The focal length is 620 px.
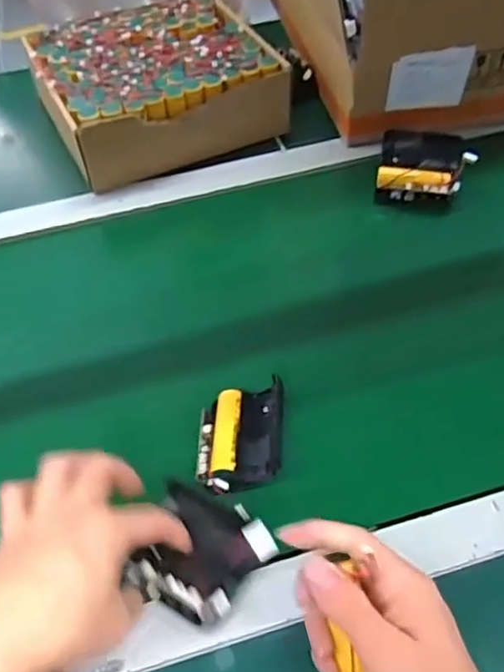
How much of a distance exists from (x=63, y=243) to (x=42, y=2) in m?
0.596

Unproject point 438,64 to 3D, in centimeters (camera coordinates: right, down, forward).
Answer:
(19.1, -27.3, 67.4)

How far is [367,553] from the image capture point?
30.9 centimetres

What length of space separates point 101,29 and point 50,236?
0.253 meters

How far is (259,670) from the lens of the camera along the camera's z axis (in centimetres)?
36.9

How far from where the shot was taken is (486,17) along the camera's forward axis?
74.9cm

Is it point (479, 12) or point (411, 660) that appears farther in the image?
point (479, 12)

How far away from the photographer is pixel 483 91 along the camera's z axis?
2.402ft

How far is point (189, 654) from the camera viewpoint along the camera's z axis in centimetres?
37.1

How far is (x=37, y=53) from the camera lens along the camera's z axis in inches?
28.67

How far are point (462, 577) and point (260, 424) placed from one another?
0.627 ft

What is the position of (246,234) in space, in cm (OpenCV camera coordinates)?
(-0.6, -11.3, 73.1)

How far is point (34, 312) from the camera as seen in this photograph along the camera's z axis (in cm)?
73.9

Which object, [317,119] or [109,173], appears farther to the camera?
[317,119]

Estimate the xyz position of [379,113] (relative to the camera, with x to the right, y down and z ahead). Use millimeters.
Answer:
(137, -236, 705)

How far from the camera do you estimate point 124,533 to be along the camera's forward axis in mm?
307

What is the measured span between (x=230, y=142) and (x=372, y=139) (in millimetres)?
154

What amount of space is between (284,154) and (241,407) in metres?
0.371

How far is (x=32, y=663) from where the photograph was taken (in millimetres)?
255

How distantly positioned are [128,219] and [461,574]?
0.504 m

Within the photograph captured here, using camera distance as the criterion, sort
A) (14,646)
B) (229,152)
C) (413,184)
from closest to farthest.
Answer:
(14,646)
(413,184)
(229,152)

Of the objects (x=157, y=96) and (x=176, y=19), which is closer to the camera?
(x=157, y=96)

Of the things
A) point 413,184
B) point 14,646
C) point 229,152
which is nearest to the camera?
point 14,646
